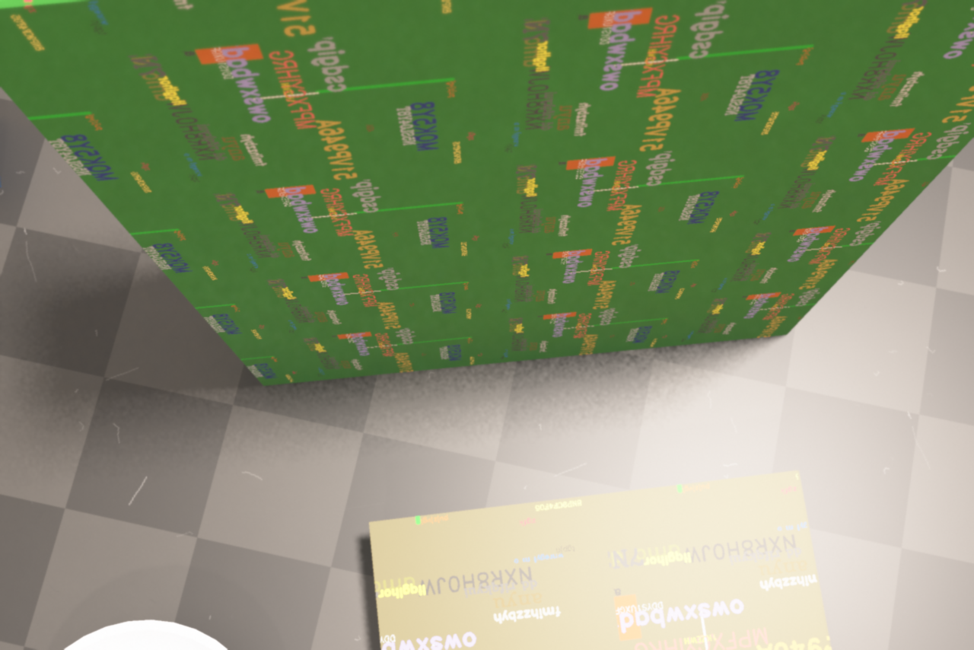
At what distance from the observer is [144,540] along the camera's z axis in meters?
0.449

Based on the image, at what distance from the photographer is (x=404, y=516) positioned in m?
0.450

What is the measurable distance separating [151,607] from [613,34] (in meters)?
0.304

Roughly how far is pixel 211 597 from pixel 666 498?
0.535ft

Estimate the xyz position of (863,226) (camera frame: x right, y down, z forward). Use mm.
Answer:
(102, -27, 343)

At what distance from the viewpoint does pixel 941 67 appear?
0.805ft

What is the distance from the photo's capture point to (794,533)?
16.59 inches

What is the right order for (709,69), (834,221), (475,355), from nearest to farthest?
(709,69) → (834,221) → (475,355)

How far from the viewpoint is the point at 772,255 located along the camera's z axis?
36.1 cm

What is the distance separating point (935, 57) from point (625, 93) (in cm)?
5.9

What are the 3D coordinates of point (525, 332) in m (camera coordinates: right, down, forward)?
(0.013, 0.003, 0.422)

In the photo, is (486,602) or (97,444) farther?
(97,444)

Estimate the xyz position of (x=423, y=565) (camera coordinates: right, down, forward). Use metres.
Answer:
(-0.021, 0.080, 0.419)

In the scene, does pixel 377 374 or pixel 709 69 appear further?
pixel 377 374

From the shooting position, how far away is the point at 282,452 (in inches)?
17.97

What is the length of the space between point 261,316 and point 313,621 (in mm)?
128

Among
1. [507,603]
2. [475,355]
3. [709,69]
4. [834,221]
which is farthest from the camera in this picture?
[475,355]

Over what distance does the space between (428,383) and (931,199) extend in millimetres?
203

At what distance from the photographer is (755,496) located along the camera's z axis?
1.393 feet

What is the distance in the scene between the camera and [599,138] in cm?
26.3

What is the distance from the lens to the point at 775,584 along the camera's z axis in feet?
1.369

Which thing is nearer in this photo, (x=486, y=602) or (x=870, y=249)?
(x=486, y=602)

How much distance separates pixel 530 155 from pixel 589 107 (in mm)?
25
